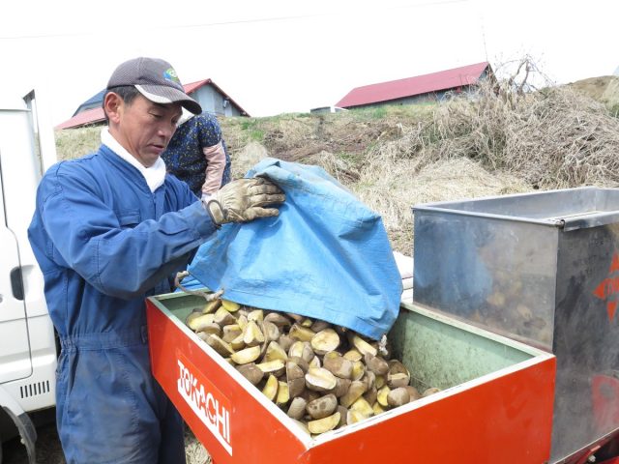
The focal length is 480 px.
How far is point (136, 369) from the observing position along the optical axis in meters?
1.63

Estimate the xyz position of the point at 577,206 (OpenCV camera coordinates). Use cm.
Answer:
(114, -11, 203)

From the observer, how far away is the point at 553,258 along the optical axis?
1161 mm

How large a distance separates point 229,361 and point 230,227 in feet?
1.53

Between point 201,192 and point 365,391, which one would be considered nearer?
point 365,391

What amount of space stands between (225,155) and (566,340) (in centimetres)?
277

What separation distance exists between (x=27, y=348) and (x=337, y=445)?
228 centimetres

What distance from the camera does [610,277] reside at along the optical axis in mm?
1306

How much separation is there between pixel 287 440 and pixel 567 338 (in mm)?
818

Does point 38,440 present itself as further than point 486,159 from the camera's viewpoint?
No

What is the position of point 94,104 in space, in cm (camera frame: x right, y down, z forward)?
(-1471, -869, 3259)

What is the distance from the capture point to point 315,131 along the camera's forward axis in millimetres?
13945

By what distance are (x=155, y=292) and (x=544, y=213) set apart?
1580 millimetres

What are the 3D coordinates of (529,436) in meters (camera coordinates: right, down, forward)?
(0.48, 0.44, 1.04)

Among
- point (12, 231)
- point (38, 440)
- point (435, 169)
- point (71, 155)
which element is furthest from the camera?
point (71, 155)

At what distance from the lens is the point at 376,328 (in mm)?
1336

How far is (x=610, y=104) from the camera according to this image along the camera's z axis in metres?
9.41

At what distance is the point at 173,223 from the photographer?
136 centimetres

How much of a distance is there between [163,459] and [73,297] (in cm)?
79

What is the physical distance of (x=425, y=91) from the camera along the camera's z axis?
30.8m

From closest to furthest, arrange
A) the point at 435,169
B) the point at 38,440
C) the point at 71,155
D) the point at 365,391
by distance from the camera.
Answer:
the point at 365,391 → the point at 38,440 → the point at 435,169 → the point at 71,155

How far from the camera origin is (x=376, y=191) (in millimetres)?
7172

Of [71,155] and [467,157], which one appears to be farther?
[71,155]
